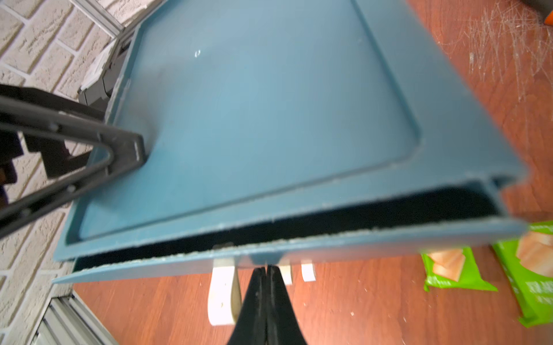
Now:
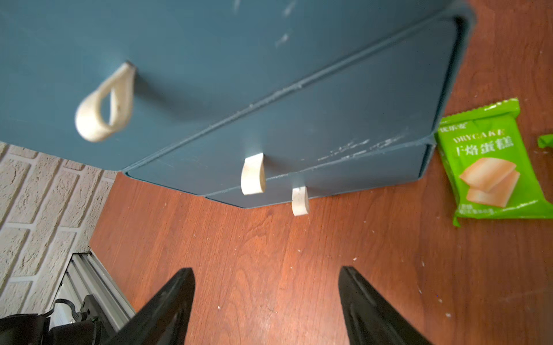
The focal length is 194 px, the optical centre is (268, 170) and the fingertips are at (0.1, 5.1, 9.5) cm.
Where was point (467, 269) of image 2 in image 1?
[436, 325]
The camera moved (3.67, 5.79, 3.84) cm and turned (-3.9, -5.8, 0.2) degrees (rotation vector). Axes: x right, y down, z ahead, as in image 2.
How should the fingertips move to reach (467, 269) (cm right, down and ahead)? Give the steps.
Same point in image 1: (436, 325)
Lens distortion: small, but non-square pixels can throw off triangulation
Depth by eye: about 13.2 cm
Right of the camera: about 13.6 cm
Down from the camera: about 6.3 cm
Offset = (right, down, depth) - fingertips = (13.6, 6.3, 13.2) - (0.1, 5.1, 9.5) = (13.5, 1.2, 3.7) cm
Between the fingers? no
